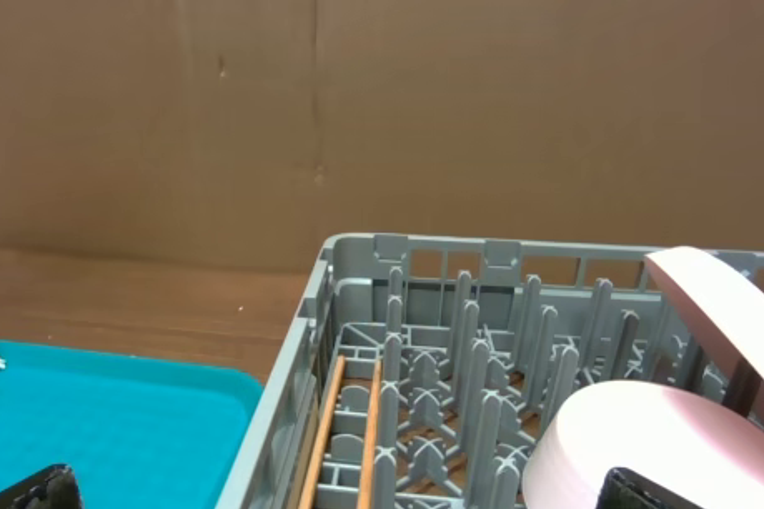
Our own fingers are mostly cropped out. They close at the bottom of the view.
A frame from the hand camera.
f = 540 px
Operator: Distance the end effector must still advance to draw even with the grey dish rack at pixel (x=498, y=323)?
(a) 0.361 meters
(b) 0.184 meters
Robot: a
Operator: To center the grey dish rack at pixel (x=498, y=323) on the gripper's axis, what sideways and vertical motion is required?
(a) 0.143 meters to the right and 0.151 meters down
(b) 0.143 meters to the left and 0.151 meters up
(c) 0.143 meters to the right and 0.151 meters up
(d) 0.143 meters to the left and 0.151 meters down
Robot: a
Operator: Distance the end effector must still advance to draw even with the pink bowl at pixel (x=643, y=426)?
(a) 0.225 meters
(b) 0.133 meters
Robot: b
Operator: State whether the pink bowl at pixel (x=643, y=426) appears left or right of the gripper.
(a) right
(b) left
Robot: a
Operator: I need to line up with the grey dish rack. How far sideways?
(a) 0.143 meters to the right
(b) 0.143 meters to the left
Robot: a
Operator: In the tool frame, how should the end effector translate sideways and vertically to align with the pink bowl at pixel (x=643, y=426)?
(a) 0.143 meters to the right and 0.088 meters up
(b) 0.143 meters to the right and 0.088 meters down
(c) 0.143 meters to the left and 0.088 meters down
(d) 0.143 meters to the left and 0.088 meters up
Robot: b
